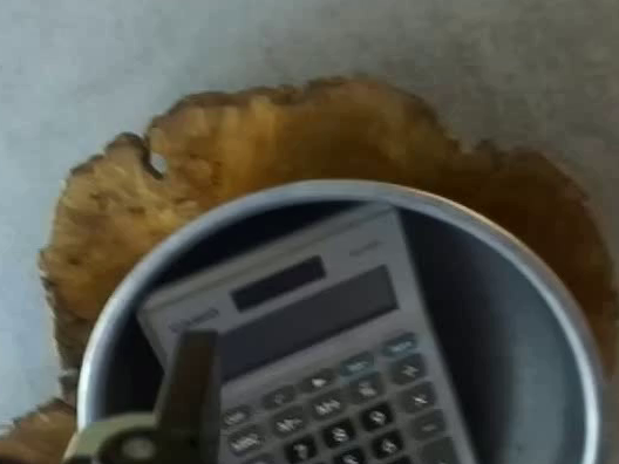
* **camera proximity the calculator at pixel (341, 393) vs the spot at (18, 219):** calculator at pixel (341, 393)
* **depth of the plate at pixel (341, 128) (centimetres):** 33
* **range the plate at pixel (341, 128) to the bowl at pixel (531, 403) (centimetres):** 13
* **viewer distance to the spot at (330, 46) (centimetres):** 37
